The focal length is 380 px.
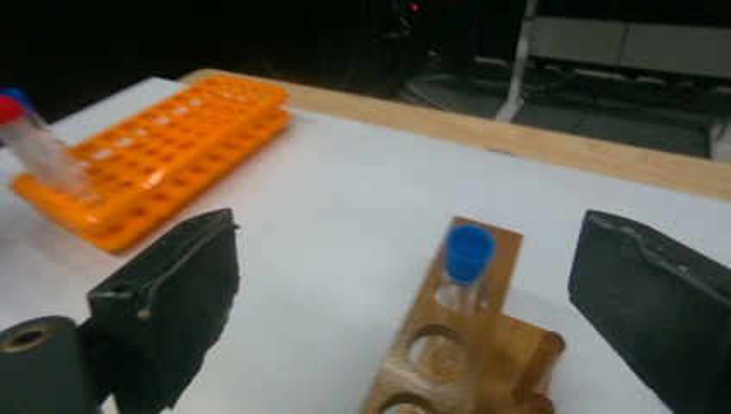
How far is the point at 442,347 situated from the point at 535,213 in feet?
0.666

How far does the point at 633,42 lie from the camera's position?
1324 mm

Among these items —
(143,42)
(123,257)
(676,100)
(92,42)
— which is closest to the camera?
(123,257)

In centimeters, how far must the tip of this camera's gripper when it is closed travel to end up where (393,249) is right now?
18.4

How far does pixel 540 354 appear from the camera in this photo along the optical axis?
0.158 meters

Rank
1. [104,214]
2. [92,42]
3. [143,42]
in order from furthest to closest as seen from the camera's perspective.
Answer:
[143,42], [92,42], [104,214]

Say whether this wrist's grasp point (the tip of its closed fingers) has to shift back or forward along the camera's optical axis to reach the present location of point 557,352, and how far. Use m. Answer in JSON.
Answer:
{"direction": "forward", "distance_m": 0.040}

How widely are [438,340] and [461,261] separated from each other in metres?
0.043

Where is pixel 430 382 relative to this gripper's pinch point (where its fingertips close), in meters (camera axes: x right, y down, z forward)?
(0.014, 0.056, 0.020)

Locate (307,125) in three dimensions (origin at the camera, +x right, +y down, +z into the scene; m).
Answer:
(-0.068, -0.097, 0.448)

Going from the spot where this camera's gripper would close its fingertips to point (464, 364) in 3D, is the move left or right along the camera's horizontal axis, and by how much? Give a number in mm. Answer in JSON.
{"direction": "right", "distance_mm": 27}

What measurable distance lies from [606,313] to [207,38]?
63.75 inches

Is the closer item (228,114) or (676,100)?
(228,114)

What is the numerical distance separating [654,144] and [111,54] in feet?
6.154

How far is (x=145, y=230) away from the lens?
32.1 centimetres

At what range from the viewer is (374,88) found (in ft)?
5.527

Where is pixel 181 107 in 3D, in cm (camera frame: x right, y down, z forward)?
(-20.0, -10.7, 40.7)

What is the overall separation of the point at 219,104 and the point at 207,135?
0.057 m

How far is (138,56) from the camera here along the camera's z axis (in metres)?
1.176

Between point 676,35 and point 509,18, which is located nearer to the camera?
point 676,35

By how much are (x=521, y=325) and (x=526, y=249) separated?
79 mm

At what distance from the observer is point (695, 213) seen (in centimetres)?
29.7

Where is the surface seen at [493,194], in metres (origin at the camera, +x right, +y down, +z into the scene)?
(0.114, -0.011, 0.333)

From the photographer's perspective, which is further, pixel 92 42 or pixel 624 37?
pixel 624 37

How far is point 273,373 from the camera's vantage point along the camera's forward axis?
226 mm

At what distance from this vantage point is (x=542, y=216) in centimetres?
30.8

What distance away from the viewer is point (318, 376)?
0.223 m
